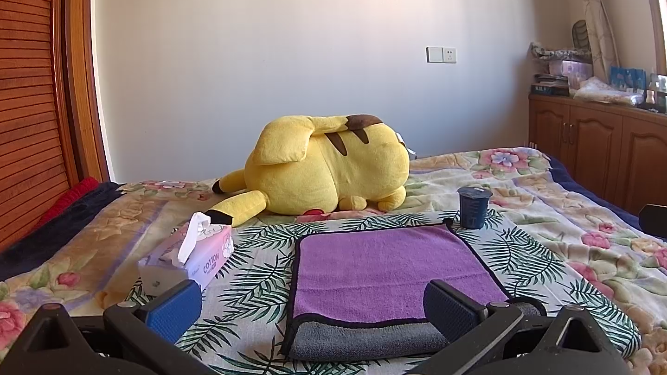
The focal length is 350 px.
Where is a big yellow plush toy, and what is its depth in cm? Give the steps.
Position in the image: (305, 163)
Opposite edges: (301, 115), (310, 209)
Apparent span = sqrt((310 - 301)^2 + (209 - 115)^2) = 94 px
True span ≈ 21.2 cm
Depth = focal length * true span / apparent span = 350 * 21.2 / 94 = 78.9 cm
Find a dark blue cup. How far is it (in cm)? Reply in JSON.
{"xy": [472, 198], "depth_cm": 57.1}
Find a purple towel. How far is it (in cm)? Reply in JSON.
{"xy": [359, 282], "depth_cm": 45.2}
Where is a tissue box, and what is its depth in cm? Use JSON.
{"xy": [209, 255], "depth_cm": 47.4}
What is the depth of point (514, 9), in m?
1.50
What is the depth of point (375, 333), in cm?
33.9
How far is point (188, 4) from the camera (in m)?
1.49
